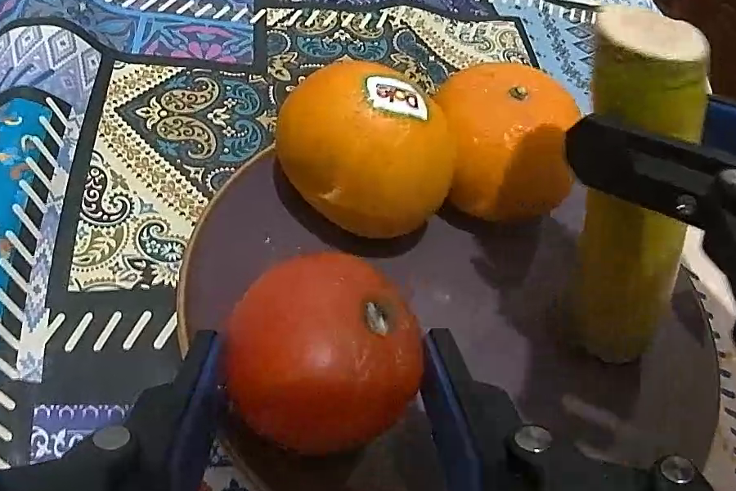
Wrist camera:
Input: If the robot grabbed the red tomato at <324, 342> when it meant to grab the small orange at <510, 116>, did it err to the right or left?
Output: left
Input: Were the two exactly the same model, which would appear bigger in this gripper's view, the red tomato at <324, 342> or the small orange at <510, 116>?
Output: the red tomato
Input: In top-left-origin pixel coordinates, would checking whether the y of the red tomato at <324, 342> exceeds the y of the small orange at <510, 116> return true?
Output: yes
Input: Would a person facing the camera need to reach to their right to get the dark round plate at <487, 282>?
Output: no
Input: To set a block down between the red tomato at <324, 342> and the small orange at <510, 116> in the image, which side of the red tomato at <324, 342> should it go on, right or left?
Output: right
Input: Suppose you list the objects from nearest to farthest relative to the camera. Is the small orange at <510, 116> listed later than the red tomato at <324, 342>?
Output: yes
